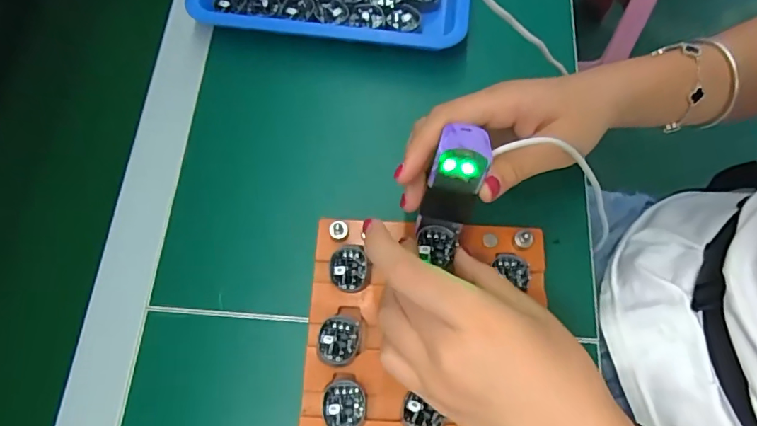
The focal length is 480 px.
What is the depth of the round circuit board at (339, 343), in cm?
29.1
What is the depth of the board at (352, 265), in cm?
30.7
